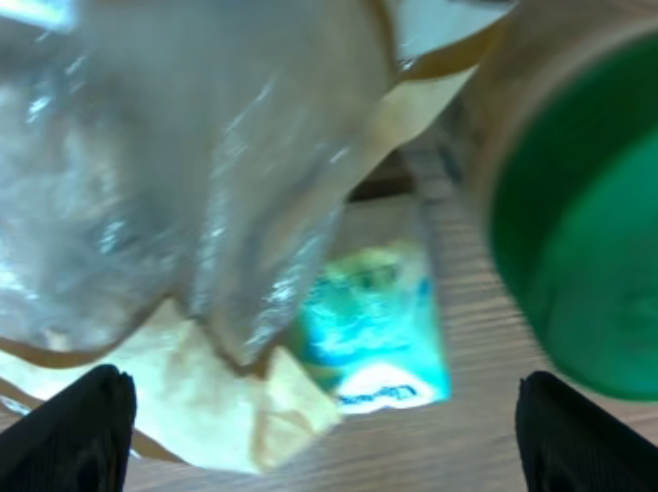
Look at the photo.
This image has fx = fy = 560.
Is 0.2 m more than the distance from the fingertips to the teal packet? Write 1 for yes and 0 for no.
1
